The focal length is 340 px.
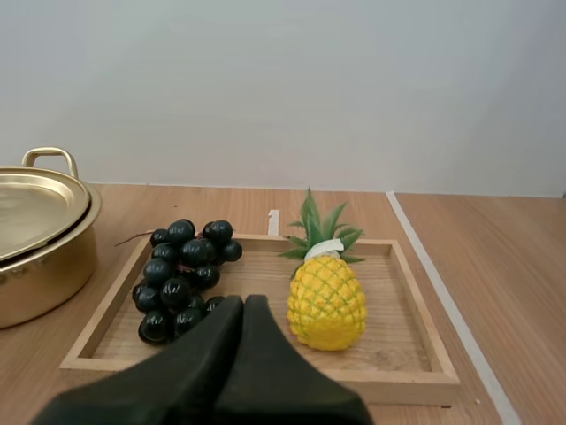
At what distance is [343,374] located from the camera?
22.3 cm

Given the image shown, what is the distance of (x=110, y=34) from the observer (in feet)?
1.291

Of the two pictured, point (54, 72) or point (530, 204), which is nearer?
point (54, 72)

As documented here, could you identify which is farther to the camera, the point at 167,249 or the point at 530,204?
the point at 530,204

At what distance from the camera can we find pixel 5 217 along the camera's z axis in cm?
27.9

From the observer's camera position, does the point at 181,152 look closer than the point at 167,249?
No

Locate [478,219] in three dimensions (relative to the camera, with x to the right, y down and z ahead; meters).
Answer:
(0.249, 0.004, 0.440)

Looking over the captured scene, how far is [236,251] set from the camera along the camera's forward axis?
0.307 meters

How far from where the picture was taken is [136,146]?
1.528ft

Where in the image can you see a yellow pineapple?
[327,299]

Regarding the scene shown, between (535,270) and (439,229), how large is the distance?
0.341 feet

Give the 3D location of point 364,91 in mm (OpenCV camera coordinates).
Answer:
(100, -156, 427)

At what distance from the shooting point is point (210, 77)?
1.373ft

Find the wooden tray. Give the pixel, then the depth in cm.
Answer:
(402, 376), 22.2 cm

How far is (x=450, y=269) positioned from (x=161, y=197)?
1.202 feet

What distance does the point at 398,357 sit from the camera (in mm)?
252

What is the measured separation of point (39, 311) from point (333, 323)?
240mm

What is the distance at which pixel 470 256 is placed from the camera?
0.373m

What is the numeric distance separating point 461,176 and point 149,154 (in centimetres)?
43.9
